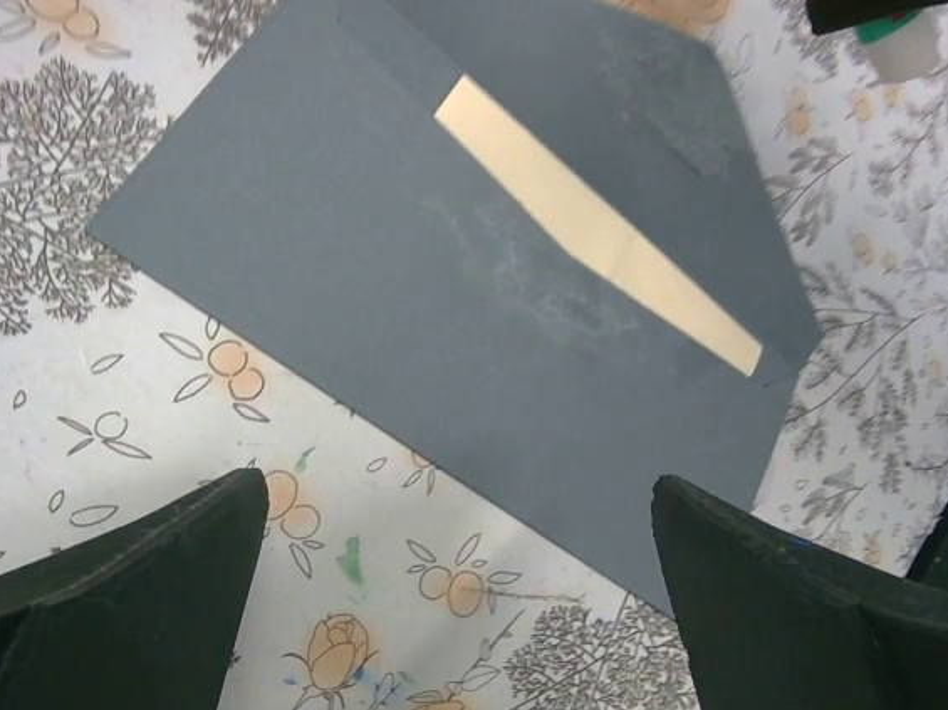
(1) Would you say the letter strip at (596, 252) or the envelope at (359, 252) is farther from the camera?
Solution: the letter strip
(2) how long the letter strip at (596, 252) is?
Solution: about 14.6 cm
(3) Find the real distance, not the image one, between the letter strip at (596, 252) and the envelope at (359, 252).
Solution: about 8.2 cm
